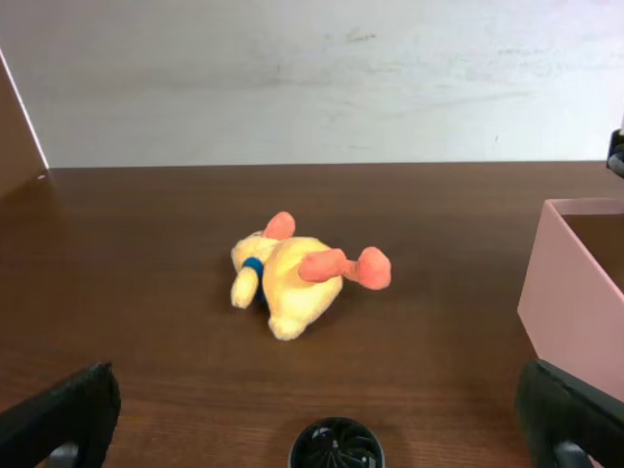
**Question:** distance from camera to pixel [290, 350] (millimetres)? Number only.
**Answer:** 323

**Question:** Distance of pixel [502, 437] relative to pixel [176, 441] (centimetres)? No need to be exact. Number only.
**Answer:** 20

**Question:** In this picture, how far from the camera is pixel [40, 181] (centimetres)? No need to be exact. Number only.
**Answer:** 66

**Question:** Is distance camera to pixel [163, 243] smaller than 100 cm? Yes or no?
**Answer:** yes

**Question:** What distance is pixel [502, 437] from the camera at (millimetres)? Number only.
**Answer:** 250

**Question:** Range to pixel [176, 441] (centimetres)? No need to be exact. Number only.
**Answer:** 27

